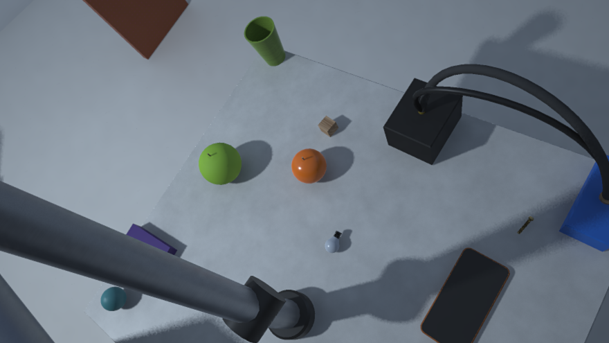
The Euclidean distance from the block near (x=328, y=126) to the cup near (x=268, y=45) measures 8.6 inches.
Between the cup near (x=268, y=45) and the bulb near (x=333, y=242), the object deeper in the scene is the cup.
The distance from the camera to point (x=268, y=160) comes out to 32.5 inches.
The distance between the lens and the block near (x=328, y=126) is 30.7 inches.
The direct distance between the bulb near (x=333, y=242) and the phone near (x=465, y=299) works out to 8.7 inches.
Between point (x=490, y=303) and point (x=55, y=190), the more distant from the lens is point (x=55, y=190).
Comparing the phone near (x=465, y=299) and point (x=231, y=267), the more distant object is point (x=231, y=267).
